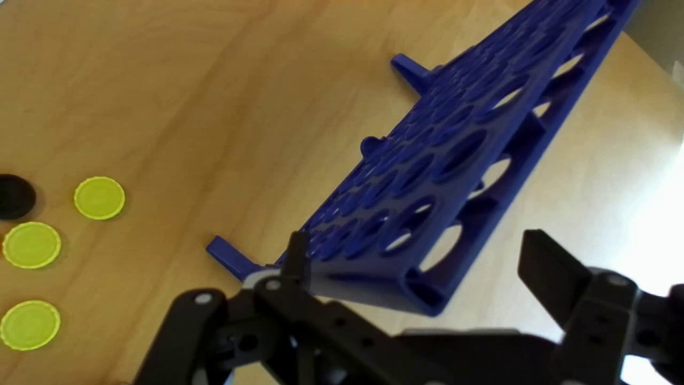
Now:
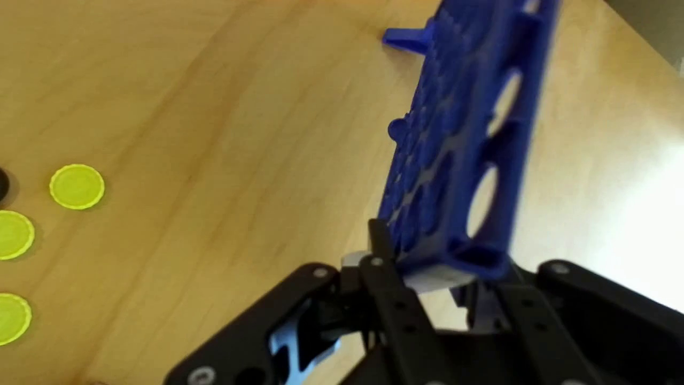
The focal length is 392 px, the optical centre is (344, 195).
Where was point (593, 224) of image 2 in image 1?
[587, 226]
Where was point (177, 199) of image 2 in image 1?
[193, 208]
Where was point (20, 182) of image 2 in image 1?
[46, 194]
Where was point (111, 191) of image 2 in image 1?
[132, 201]
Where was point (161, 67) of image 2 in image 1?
[176, 81]
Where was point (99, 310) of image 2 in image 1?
[122, 315]
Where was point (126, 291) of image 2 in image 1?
[147, 296]
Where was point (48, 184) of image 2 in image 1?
[73, 196]
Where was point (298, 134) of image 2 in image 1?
[306, 144]
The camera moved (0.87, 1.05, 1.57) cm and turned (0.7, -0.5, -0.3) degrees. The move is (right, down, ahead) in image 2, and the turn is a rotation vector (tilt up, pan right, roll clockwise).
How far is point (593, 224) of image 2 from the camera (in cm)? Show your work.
Same point in image 1: (587, 226)
Lens distortion: small
Corrected for the turn = (587, 226) rotated by (-0.7, 0.5, 0.3) degrees = (592, 232)
Shift in y = 232 - 224 = 8 px, too small to triangulate
Depth ~ 46.9 cm
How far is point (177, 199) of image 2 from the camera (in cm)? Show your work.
Same point in image 1: (193, 208)
Lens distortion: small
Corrected for the turn = (193, 208) rotated by (-0.7, 0.5, 0.3) degrees = (197, 212)
Shift in x = 197 - 177 = 20 px
Pixels from centre = 197 - 344 = -147 px
Depth = (focal length * move right - pixels from centre * move ahead) / shift = (392 * 0.87 - (-147) * 1.57) / 20 = (341.04 - (-230.79)) / 20 = 571.83 / 20 = 28.6 cm
